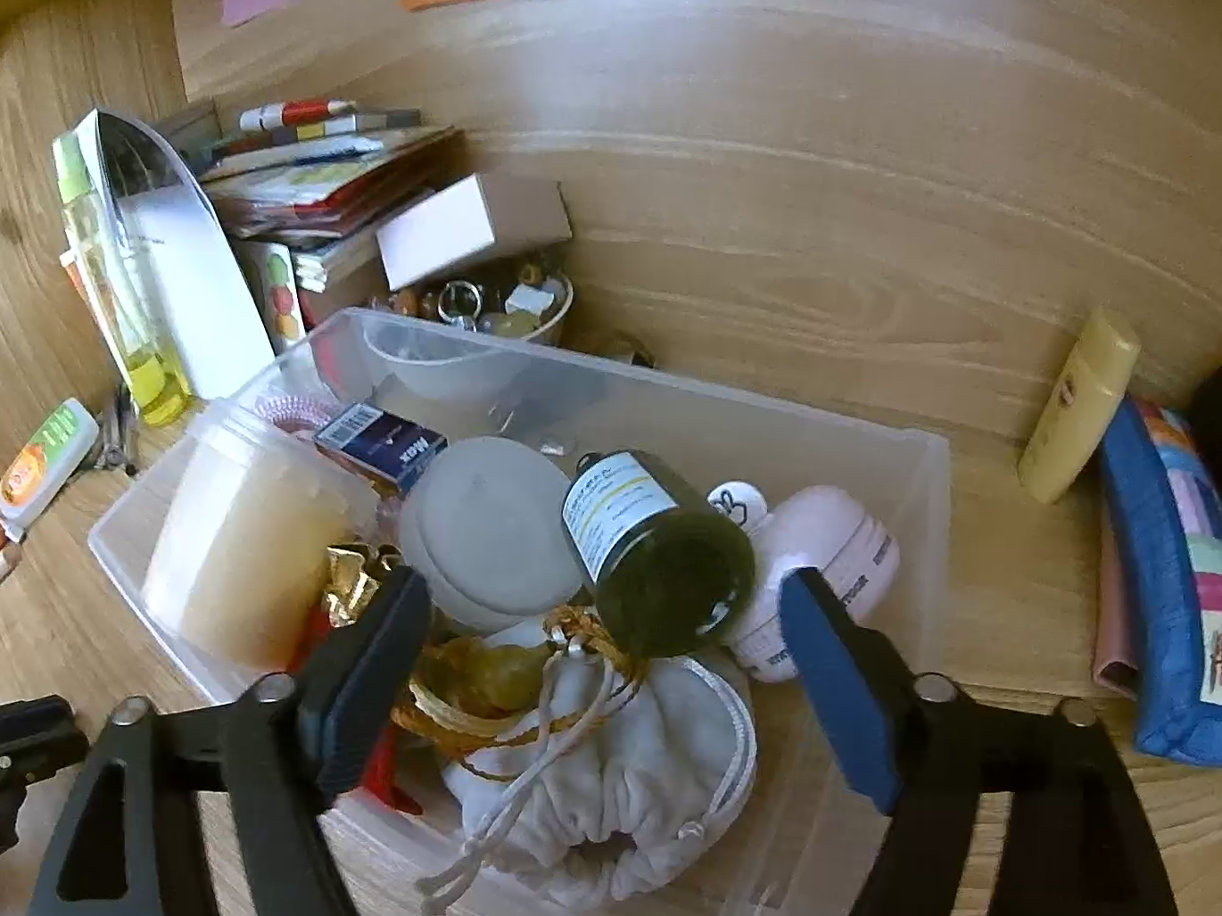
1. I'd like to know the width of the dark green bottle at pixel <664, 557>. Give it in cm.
about 3.7 centimetres
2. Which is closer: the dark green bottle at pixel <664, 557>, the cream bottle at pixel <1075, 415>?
the dark green bottle
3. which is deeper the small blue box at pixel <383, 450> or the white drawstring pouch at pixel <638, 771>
the small blue box
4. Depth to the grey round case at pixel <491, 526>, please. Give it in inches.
about 6.9 inches
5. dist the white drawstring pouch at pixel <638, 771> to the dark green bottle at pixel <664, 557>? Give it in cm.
about 5.1 centimetres
